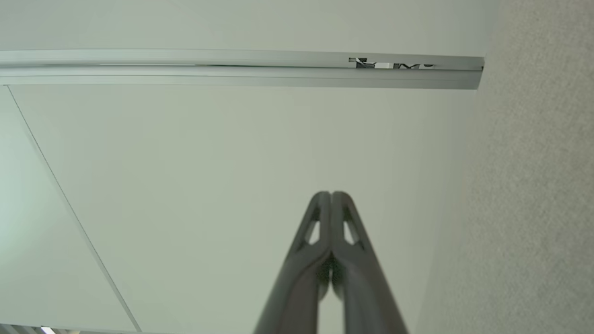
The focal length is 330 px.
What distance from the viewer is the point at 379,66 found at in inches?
25.62

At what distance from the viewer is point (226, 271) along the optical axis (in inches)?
38.46

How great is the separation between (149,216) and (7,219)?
42.1cm

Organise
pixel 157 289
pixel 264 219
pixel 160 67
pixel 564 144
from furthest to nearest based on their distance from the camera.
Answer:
pixel 157 289 > pixel 264 219 > pixel 160 67 > pixel 564 144

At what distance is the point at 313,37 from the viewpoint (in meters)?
0.637

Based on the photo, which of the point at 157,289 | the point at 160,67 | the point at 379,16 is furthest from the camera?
the point at 157,289

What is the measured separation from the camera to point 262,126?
0.737 meters

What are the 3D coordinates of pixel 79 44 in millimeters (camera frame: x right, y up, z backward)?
(-430, 243, -703)

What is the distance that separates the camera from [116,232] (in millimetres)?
944

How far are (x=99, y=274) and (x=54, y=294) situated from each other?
22.9 centimetres

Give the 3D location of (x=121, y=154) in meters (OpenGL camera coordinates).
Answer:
(-0.406, 0.029, -0.812)

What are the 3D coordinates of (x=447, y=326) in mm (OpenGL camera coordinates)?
(202, -216, -412)

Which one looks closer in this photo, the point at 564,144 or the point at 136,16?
the point at 564,144

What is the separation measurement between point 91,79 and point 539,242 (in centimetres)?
81.9

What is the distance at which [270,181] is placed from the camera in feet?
2.649

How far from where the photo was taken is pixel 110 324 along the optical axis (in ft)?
3.845

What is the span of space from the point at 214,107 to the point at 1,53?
0.445 m

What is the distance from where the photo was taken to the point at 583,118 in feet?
0.574

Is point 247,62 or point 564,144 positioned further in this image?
point 247,62

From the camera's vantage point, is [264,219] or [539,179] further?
[264,219]

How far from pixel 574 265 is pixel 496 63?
0.704 ft

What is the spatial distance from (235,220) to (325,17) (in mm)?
536

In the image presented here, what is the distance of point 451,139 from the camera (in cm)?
69.3
